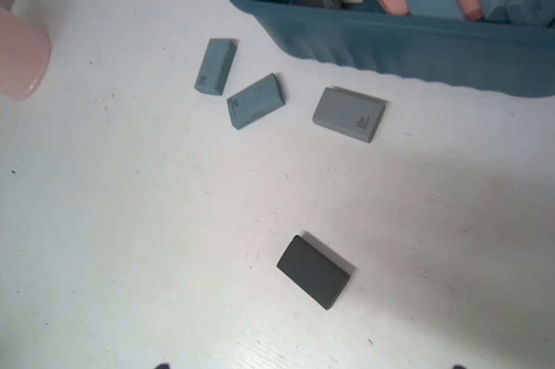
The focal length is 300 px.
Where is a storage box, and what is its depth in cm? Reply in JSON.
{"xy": [429, 55], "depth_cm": 15.8}
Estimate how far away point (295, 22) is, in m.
0.174
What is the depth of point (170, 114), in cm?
27.8
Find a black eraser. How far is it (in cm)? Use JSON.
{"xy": [313, 271], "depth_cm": 19.4}
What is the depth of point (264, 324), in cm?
20.9
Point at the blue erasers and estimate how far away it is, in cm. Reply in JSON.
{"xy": [256, 100], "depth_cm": 23.2}
